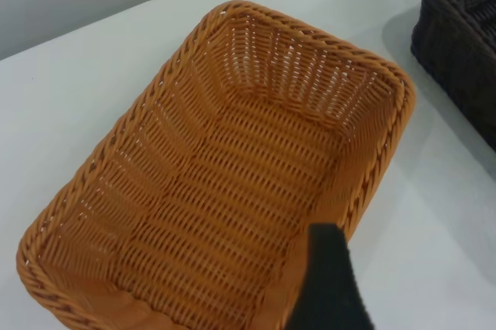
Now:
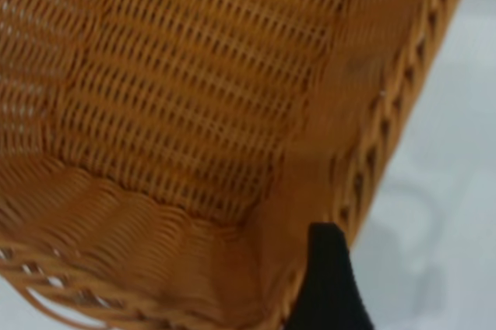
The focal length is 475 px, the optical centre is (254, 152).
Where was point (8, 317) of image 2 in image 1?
out of view
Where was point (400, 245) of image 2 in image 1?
out of view
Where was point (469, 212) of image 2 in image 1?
out of view
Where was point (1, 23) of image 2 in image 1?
[106, 194]
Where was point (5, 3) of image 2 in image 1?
[109, 184]
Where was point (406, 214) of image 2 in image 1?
out of view
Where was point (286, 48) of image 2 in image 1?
[274, 228]
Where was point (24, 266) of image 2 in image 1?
out of view
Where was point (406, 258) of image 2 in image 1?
out of view
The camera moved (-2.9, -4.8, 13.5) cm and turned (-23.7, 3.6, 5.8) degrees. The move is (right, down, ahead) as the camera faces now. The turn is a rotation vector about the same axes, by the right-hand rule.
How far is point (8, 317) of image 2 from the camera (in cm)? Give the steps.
Same point in image 1: out of view, so can't triangulate
Depth ≈ 29.2 cm
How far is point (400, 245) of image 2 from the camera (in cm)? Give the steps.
Same point in image 1: out of view, so can't triangulate
Depth ≈ 30.1 cm
